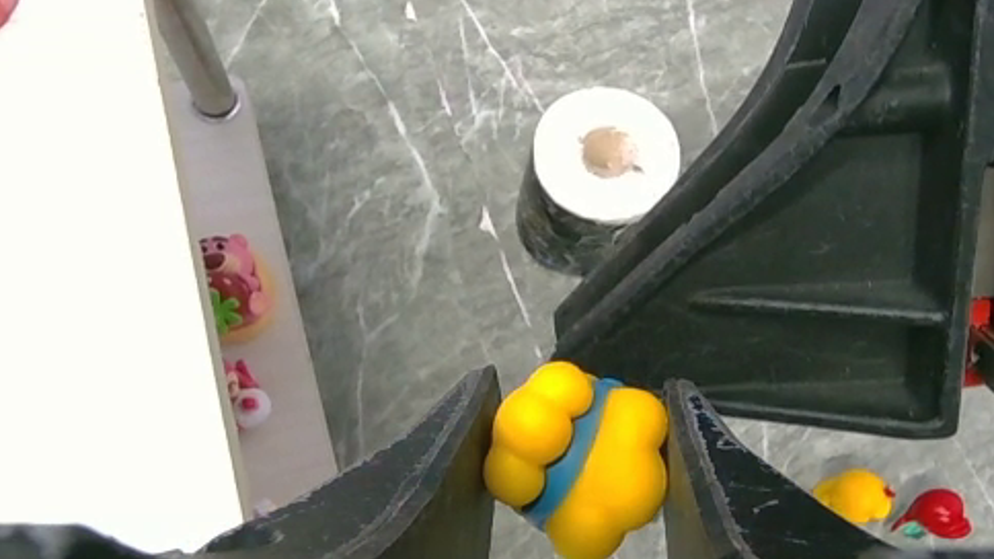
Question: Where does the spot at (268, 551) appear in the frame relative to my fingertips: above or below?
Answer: Below

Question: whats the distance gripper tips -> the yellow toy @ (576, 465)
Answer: Approximately 0.026 metres

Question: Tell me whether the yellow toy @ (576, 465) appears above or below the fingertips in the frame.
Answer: Below

